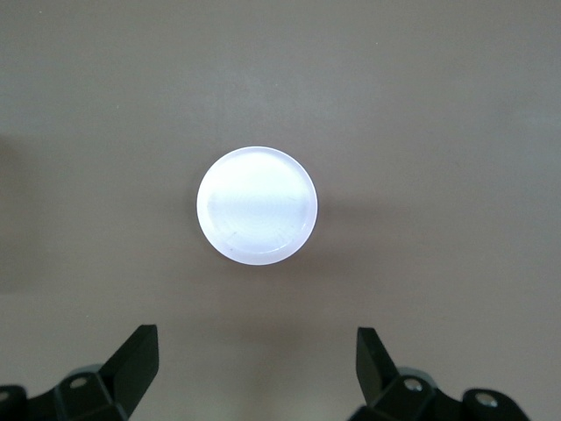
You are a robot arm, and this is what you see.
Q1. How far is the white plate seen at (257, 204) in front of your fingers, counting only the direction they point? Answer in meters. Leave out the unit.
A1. 0.372

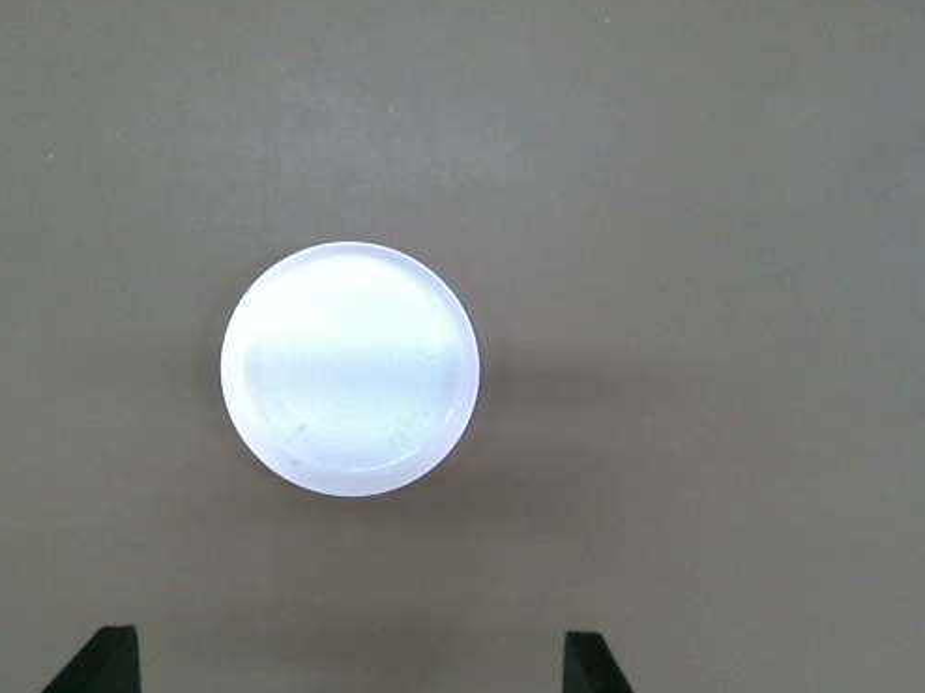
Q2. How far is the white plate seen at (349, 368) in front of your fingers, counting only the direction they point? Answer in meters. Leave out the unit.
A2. 0.370

